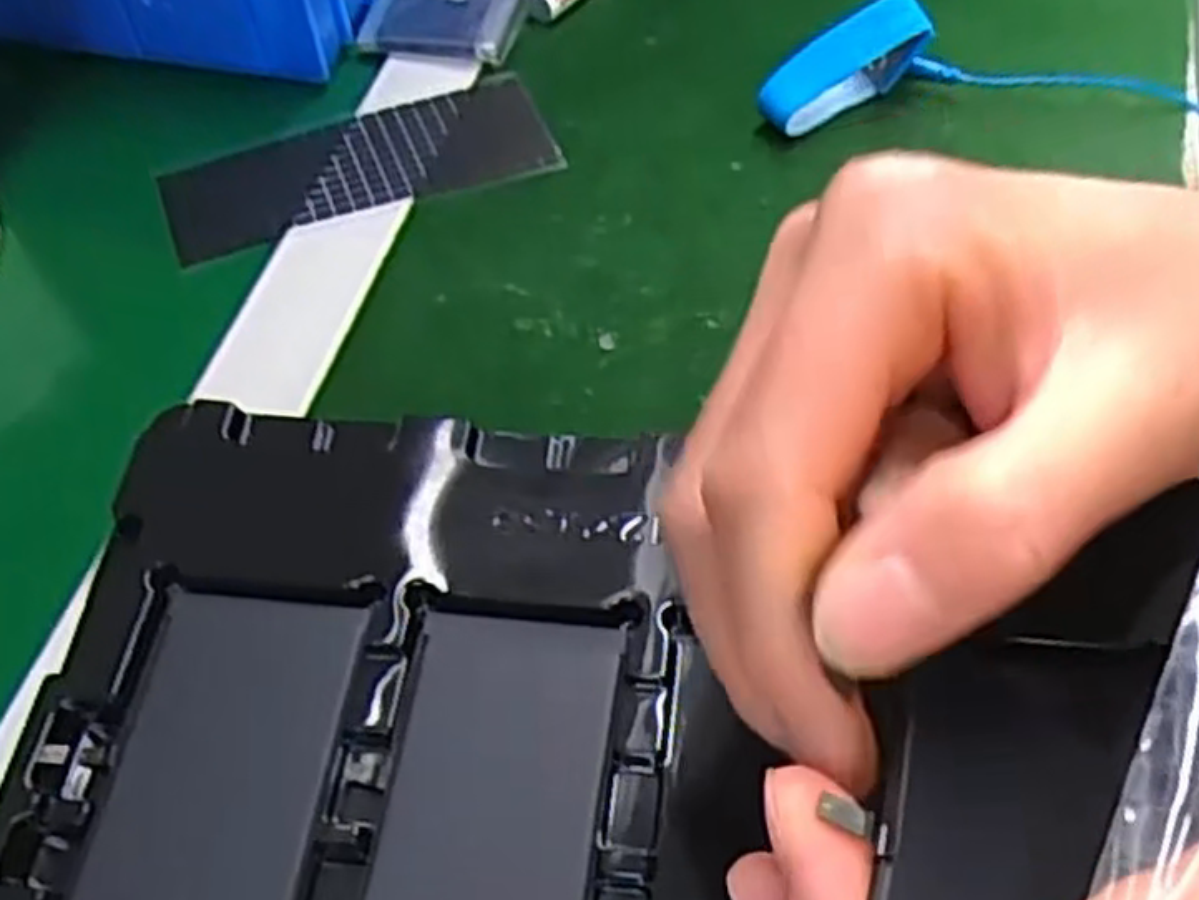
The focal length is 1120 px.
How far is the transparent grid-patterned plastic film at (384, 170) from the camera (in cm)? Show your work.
Endpoints: (167, 222), (546, 121)
Physical span: about 15.2 cm
Span in the image = sqrt((546 - 167)^2 + (222 - 121)^2) = 392 px
Distance from the camera = focal length * physical span / span in the image = 1120 * 15.2 / 392 = 43.4 cm
